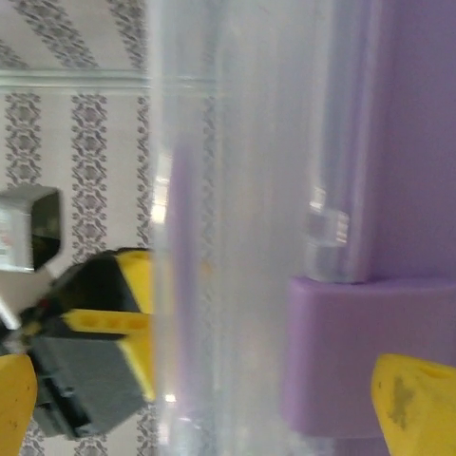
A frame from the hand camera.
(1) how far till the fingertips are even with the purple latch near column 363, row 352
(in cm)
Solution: 1.1 centimeters.
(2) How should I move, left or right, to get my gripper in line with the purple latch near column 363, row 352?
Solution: Right.
